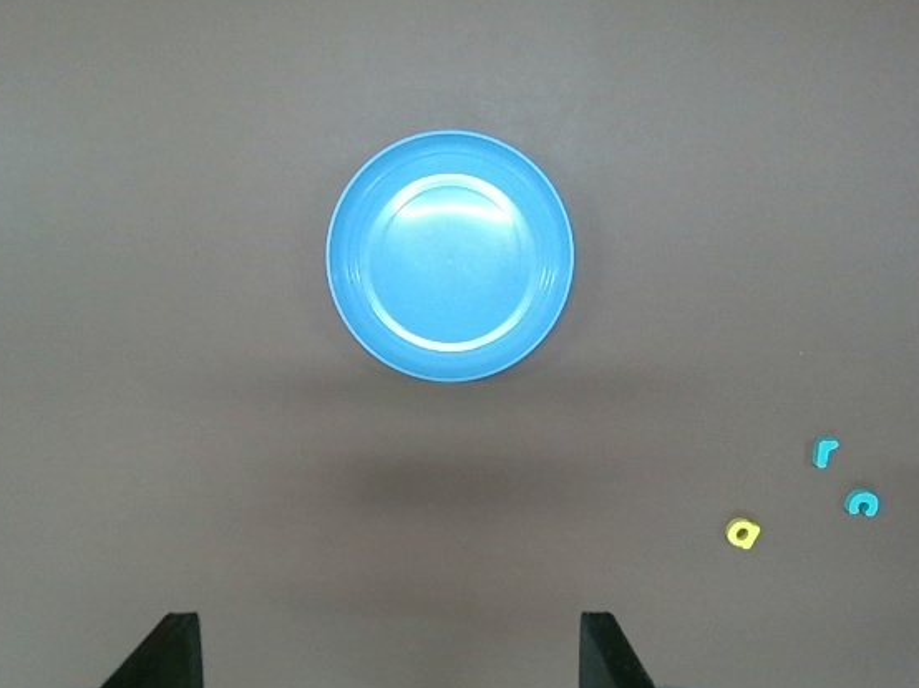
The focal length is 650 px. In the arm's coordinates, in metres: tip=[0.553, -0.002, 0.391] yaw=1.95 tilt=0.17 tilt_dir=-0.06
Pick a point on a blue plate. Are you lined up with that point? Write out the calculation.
Blue plate: pixel (452, 252)
Where the gripper would land: (453, 346)
Gap right in the picture: about -0.001 m
Gap up in the picture: about 0.077 m
Picture right, in the arm's axes = (cos(yaw), sin(yaw)) = (cos(1.95), sin(1.95)) = (-0.370, 0.929)
Picture up, in the arm's axes = (-sin(yaw), cos(yaw)) = (-0.929, -0.370)
Move = gap right * picture right + gap up * picture up = -0.001 * (-0.370, 0.929) + 0.077 * (-0.929, -0.370) = (-0.071, -0.029) m
New position = tip + move = (0.553, -0.002) + (-0.071, -0.029) = (0.482, -0.031) m
Distance to move = sqrt((-0.071)^2 + (-0.029)^2) = 0.077 m
Lined up (within 0.02 m)? 0.077 >= 0.02, so no
